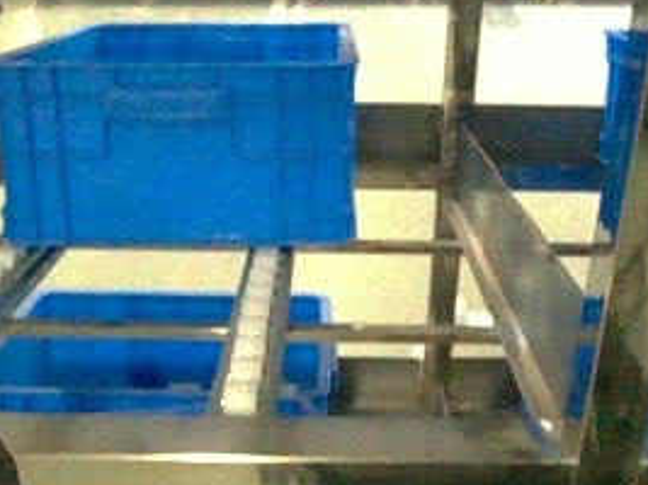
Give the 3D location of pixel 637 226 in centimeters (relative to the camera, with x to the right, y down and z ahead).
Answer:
(15.3, -0.8, 47.5)

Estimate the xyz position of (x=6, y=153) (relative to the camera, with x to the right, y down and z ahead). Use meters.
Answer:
(-0.274, -0.076, 0.853)

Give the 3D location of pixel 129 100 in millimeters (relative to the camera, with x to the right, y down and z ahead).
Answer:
(-164, -120, 834)

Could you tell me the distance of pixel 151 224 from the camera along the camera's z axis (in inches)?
34.33

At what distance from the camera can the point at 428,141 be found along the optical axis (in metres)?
1.262

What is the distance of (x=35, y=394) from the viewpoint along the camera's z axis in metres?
1.121

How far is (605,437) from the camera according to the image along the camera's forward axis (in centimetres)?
54.1

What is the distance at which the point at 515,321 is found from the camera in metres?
0.797

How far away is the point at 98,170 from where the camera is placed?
2.806 feet

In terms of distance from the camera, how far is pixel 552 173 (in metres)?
1.255

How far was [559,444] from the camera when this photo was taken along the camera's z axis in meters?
0.567

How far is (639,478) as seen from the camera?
55.7 cm
